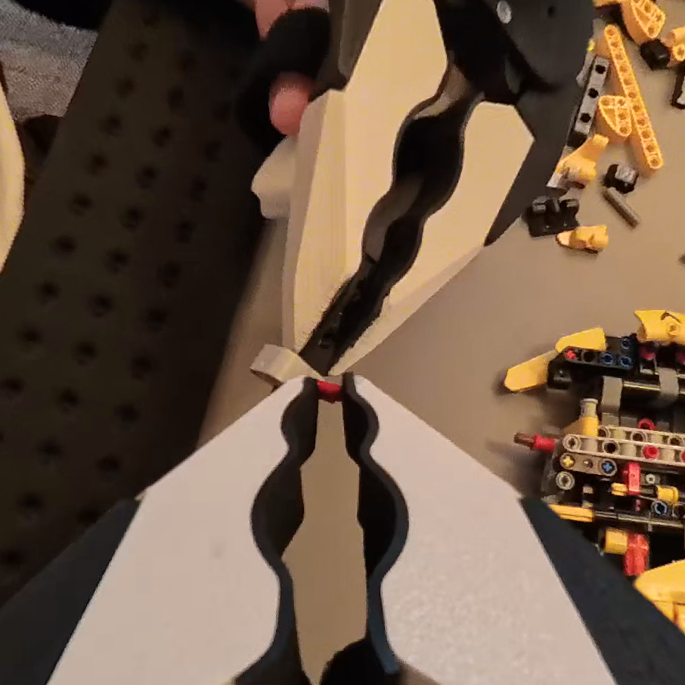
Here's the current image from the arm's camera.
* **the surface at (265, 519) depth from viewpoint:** 0.09 m
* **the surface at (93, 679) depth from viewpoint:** 0.06 m
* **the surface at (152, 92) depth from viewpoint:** 0.30 m
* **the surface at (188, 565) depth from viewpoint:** 0.08 m
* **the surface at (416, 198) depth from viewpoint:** 0.19 m
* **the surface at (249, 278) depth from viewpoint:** 0.29 m
